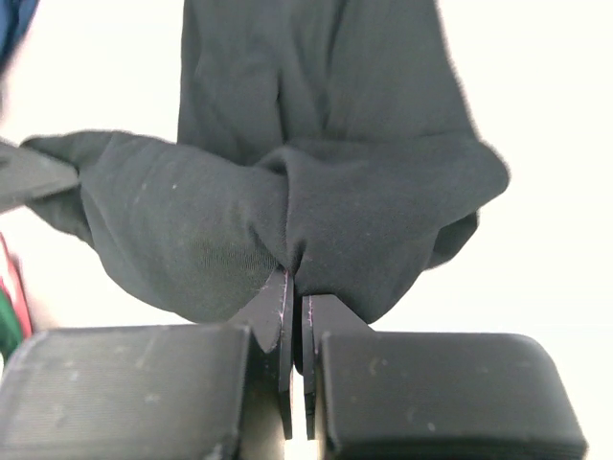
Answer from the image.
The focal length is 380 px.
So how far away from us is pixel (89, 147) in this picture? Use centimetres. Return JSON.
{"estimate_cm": 23.3}
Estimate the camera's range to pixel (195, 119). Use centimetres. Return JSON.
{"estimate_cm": 33.2}
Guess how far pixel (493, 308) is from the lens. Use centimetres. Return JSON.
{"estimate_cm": 24.0}
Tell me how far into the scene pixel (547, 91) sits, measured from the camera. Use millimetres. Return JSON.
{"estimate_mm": 229}
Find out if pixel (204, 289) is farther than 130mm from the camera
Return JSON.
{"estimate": true}
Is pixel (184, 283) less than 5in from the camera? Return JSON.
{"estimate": false}
